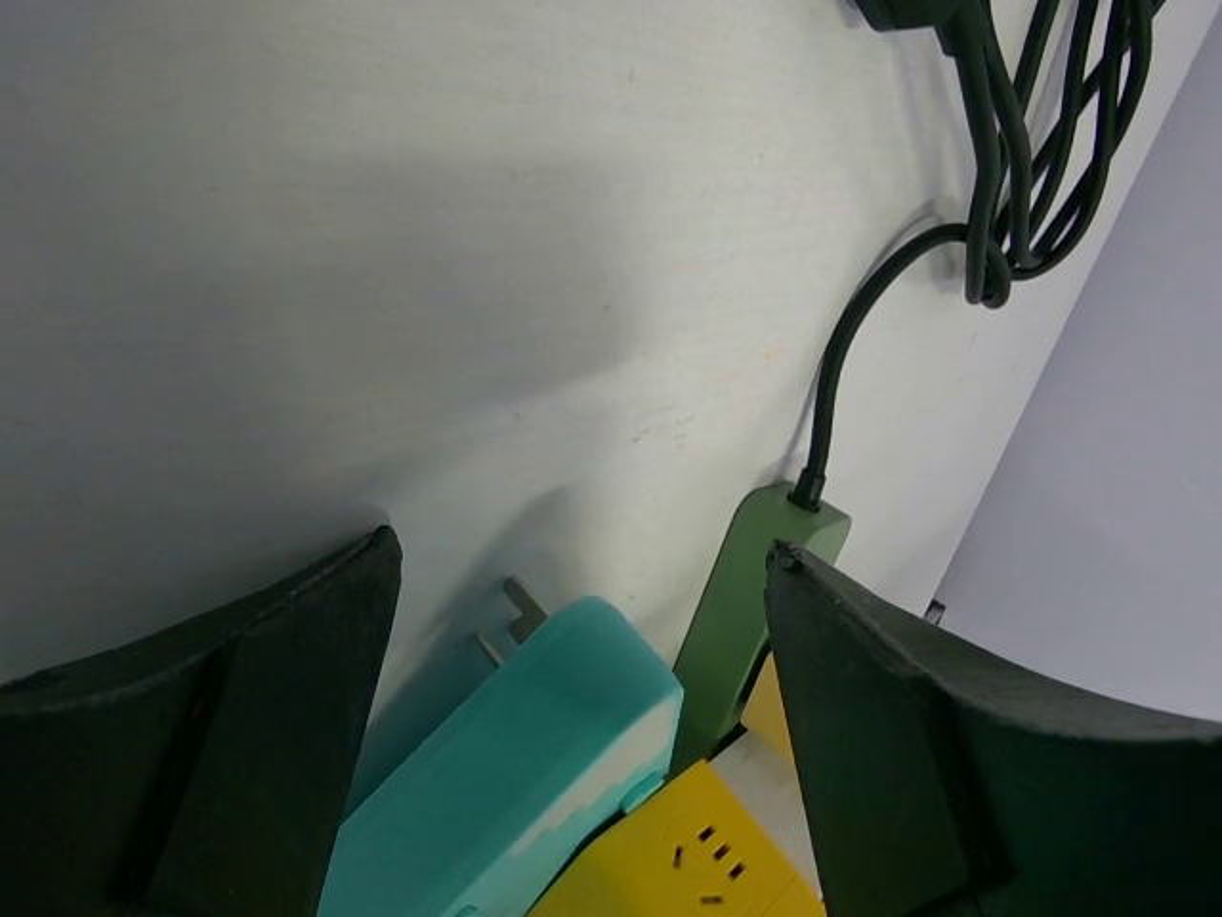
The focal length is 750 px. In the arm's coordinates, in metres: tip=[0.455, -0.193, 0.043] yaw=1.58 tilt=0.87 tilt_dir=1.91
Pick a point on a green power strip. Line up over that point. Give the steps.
Green power strip: at (718, 660)
Going straight down, the gripper lands at: (482, 490)
Error right in the picture: about 0.090 m
Error up in the picture: about -0.127 m
Picture right, in the arm's axes = (cos(yaw), sin(yaw)) = (cos(1.58), sin(1.58)) = (-0.009, 1.000)
Picture up, in the arm's axes = (-sin(yaw), cos(yaw)) = (-1.000, -0.009)
Move = error right * picture right + error up * picture up = 0.090 * (-0.009, 1.000) + (-0.127) * (-1.000, -0.009) = (0.126, 0.091) m
New position = tip + move = (0.455, -0.193) + (0.126, 0.091) = (0.581, -0.102) m
Distance to move = sqrt(0.126^2 + 0.091^2) = 0.155 m
Lined up before moving (within 0.02 m)? 0.155 >= 0.02, so no
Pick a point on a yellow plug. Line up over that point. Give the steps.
Yellow plug: at (694, 854)
Going straight down, the gripper lands at: (482, 490)
Error right in the picture: about 0.016 m
Error up in the picture: about -0.109 m
Picture right, in the arm's axes = (cos(yaw), sin(yaw)) = (cos(1.58), sin(1.58)) = (-0.009, 1.000)
Picture up, in the arm's axes = (-sin(yaw), cos(yaw)) = (-1.000, -0.009)
Move = error right * picture right + error up * picture up = 0.016 * (-0.009, 1.000) + (-0.109) * (-1.000, -0.009) = (0.109, 0.017) m
New position = tip + move = (0.455, -0.193) + (0.109, 0.017) = (0.564, -0.176) m
Distance to move = sqrt(0.109^2 + 0.017^2) = 0.110 m
Lined up before moving (within 0.02 m)? 0.110 >= 0.02, so no
